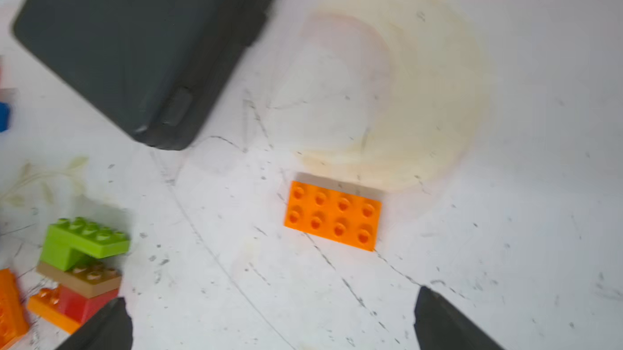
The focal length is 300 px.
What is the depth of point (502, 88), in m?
0.196
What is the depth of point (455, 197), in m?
0.196
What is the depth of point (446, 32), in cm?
21.2
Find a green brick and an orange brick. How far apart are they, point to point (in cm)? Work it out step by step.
Green brick: pixel (80, 239), depth ≈ 24.5 cm
Orange brick: pixel (333, 215), depth ≈ 20.9 cm
Difference across the image ≈ 20.1 cm
Depth difference = 24.5 − 20.9 = 3.6 cm
Total distance = √(difference across the image² + depth difference²) = √(20.1² + 3.6²) = 20.4 cm
